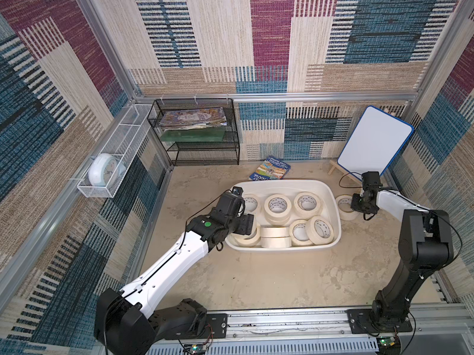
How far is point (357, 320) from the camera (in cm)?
74.9
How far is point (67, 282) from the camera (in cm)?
63.8
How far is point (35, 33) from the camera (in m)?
0.561
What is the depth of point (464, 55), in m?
0.763
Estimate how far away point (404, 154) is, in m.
1.108
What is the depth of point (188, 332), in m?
0.629
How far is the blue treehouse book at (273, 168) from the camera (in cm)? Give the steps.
True size ≈ 17.8 cm
Endpoints: (256, 168), (290, 168)
Size in pixels = 290 − 256 = 34 px
Focal length ≈ 230 px
Distance from the camera = focal length × true size / size in pixels = 230 × 17.8 / 34 = 120.4 cm
